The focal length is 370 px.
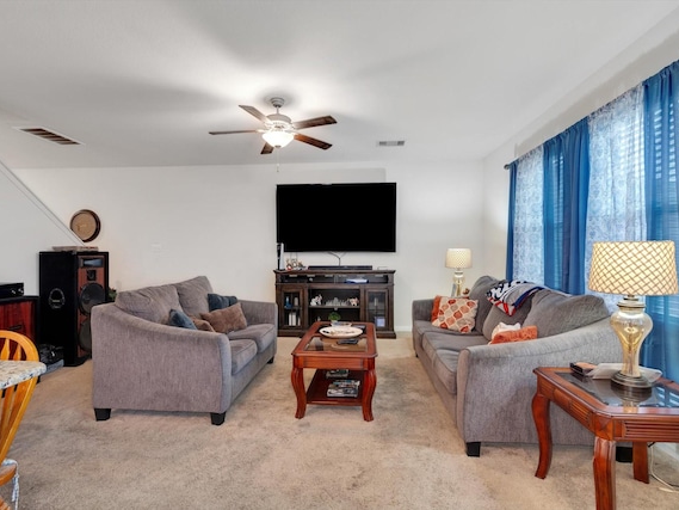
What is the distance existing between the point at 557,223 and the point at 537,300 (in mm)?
791

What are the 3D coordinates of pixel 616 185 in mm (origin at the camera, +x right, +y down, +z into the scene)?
(1817, -454, 2493)

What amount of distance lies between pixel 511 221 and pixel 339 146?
217cm

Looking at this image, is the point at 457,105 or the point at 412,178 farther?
the point at 412,178

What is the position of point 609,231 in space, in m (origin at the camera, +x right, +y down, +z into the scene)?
(1.83, -0.16, 2.57)

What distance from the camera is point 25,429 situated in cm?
242

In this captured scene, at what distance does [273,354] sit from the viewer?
3.82 metres

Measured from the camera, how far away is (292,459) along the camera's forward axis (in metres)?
2.11

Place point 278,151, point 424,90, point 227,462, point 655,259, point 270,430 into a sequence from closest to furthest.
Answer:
point 655,259 < point 227,462 < point 270,430 < point 424,90 < point 278,151

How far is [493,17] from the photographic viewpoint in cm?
208

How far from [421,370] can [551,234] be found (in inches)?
67.0

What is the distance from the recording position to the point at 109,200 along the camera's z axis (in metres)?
5.62

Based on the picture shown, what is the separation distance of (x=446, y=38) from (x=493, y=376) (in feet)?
6.60

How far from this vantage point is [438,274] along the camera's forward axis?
17.7 feet

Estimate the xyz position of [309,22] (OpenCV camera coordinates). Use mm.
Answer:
(-170, -1315, 2106)

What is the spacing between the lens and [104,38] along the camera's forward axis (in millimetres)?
2216

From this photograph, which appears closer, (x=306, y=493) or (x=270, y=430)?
(x=306, y=493)

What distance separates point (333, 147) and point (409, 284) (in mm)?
2218

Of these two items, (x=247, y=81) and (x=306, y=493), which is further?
(x=247, y=81)

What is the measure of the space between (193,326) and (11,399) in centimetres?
160

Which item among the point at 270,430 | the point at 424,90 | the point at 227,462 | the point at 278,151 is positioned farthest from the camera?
the point at 278,151

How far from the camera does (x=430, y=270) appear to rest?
541 cm

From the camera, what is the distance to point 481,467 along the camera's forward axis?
6.71ft
